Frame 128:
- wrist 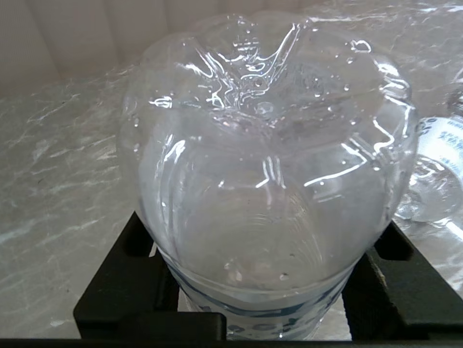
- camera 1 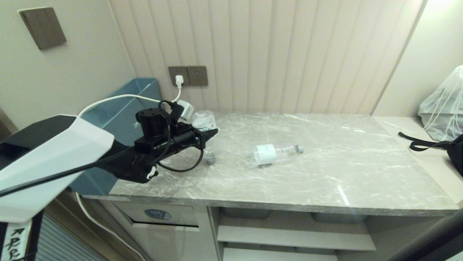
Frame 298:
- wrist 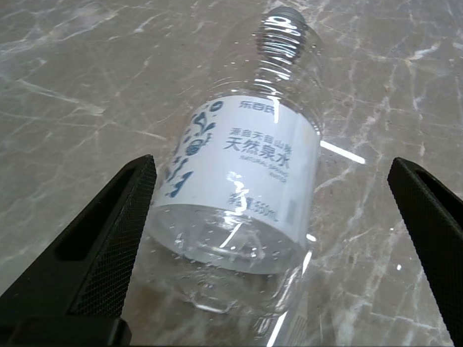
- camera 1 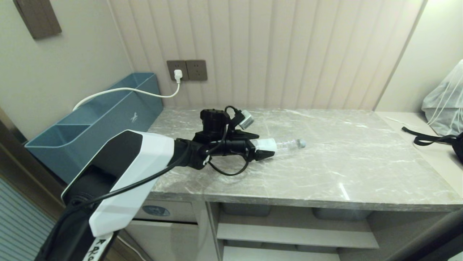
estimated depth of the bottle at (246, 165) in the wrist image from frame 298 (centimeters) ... 11.3
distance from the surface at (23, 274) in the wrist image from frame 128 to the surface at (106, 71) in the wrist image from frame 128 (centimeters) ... 25.7
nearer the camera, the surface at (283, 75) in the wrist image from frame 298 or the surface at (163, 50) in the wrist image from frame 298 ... surface at (283, 75) in the wrist image from frame 298
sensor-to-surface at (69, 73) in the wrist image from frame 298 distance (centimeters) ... 23.3
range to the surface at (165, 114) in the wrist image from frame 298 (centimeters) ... 21.3
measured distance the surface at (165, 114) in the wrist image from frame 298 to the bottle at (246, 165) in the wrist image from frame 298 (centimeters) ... 11.7
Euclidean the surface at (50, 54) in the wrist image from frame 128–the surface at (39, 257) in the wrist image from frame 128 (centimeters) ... 23.2
